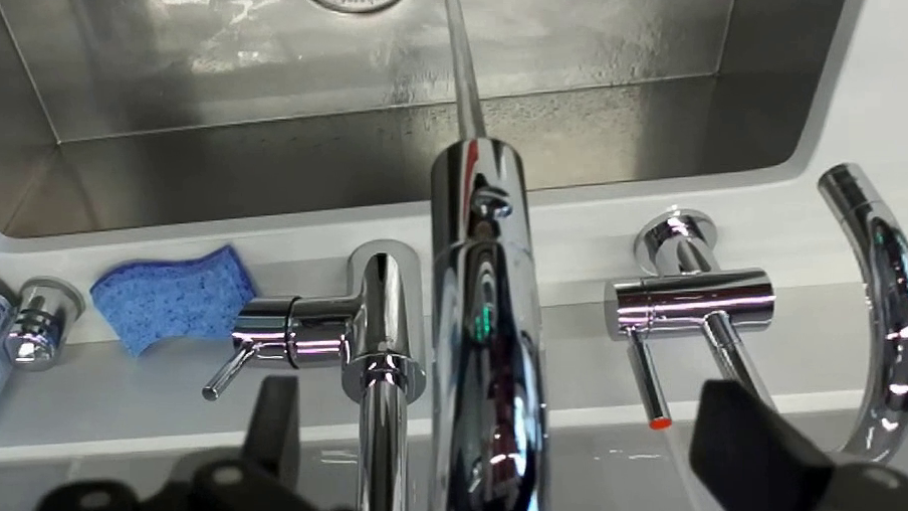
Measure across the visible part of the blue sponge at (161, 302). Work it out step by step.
Real size ≈ 11.1 cm
Endpoints: (103, 314), (252, 285)
Size in the image = √((252 - 103)² + (314 - 285)²) = 152 px
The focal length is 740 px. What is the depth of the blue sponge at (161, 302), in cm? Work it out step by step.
Depth = focal length × real size / size in the image = 740 × 11.1 / 152 = 54.0 cm
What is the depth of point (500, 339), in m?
0.18
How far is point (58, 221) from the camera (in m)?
0.57
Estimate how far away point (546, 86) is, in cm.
63.0
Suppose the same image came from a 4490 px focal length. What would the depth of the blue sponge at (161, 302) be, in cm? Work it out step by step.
Depth = focal length × real size / size in the image = 4490 × 11.1 / 152 = 327.9 cm
